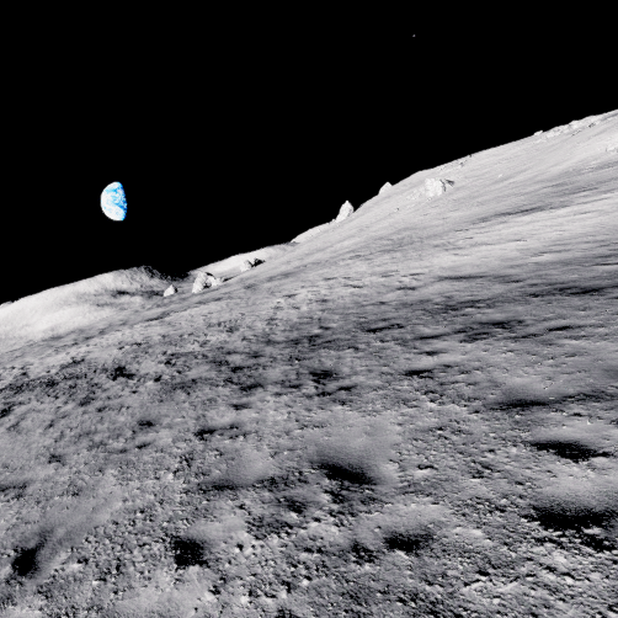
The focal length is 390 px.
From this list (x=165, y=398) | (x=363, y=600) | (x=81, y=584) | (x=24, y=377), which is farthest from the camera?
(x=24, y=377)

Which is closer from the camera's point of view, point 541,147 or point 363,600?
point 363,600

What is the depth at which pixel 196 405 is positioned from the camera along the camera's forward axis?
9.04 metres

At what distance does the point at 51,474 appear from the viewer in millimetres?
7315

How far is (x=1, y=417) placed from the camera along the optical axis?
14.1 meters

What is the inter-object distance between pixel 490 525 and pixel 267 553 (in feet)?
6.83

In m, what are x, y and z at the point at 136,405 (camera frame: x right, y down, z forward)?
(-4.73, 2.66, 10.54)

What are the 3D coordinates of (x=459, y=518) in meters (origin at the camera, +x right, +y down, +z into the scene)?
(1.37, 1.92, 3.51)

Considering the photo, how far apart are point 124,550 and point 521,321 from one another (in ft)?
26.9

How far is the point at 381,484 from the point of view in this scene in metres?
4.31

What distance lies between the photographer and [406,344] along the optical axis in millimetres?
9193

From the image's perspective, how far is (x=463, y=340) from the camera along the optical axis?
328 inches

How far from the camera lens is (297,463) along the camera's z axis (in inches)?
206

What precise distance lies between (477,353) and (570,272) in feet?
20.4

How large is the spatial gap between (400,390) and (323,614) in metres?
4.14

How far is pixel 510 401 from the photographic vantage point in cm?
532

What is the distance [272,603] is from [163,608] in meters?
1.08

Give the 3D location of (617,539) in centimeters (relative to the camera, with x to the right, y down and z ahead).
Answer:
(231, 174, 290)

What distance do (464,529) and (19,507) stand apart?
694 cm

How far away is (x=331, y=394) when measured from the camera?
7.38m

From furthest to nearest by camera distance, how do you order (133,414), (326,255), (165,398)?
(326,255) > (165,398) > (133,414)

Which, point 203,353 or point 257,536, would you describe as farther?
point 203,353

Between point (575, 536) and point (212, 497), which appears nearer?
point (575, 536)
